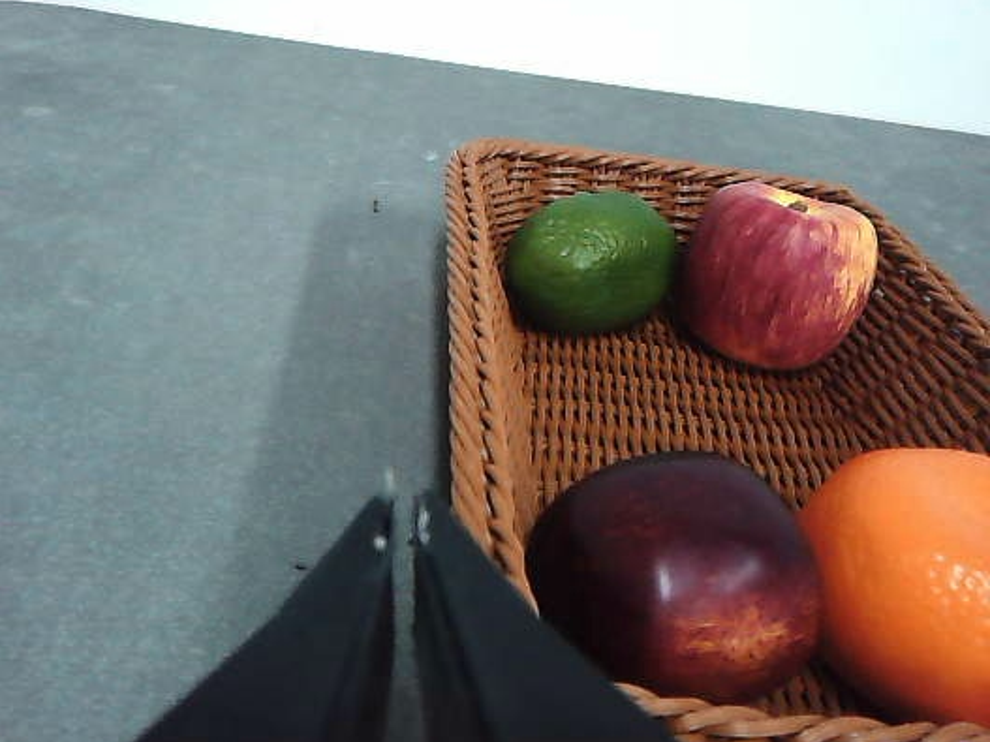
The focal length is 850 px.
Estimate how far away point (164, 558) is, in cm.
25.9
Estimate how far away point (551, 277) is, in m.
0.336
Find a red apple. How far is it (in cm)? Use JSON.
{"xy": [778, 271], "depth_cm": 32.5}
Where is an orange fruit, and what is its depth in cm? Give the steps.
Location: (910, 579)
Edge pixels: (895, 449), (895, 703)
Size in pixels = 703 - 449 = 254 px
Real size ~ 6.6 cm
Depth = focal length * real size / size in pixels = 850 * 6.6 / 254 = 22.1 cm
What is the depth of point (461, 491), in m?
0.207
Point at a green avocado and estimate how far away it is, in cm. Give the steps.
Location: (594, 260)
Edge pixels: (580, 192), (602, 331)
Size in pixels = sqrt((602 - 580)**2 + (331 - 192)**2) = 141 px
Real size ~ 5.8 cm
Depth = focal length * real size / size in pixels = 850 * 5.8 / 141 = 35.0 cm
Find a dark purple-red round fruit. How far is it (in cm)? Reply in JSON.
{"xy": [675, 571], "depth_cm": 19.2}
